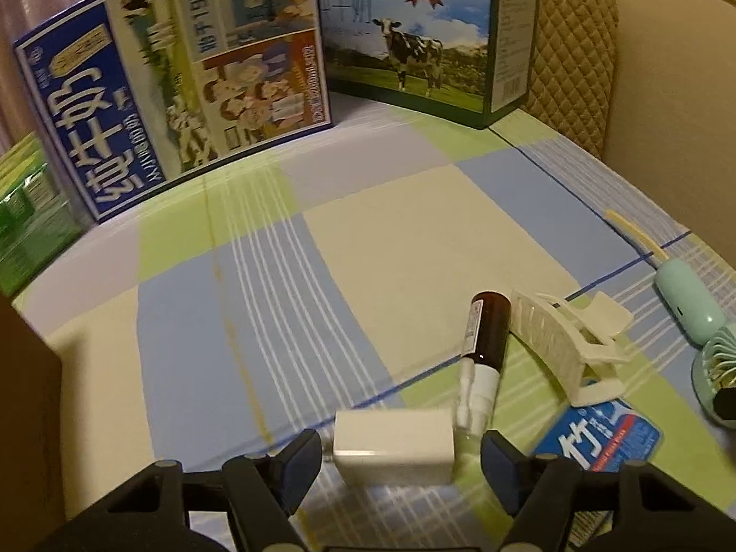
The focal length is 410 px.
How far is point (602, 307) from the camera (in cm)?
20.3
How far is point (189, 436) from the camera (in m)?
0.20
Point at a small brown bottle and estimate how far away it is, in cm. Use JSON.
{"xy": [487, 330], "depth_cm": 21.4}
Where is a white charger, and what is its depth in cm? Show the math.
Location: (381, 445)
Endpoints: (333, 447), (454, 447)
Size in the image = 454 - 333 = 121 px
Physical size ≈ 5.0 cm
Depth = focal length · physical size / size in the image = 410 · 5.0 / 121 = 16.9 cm
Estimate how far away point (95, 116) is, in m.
0.24
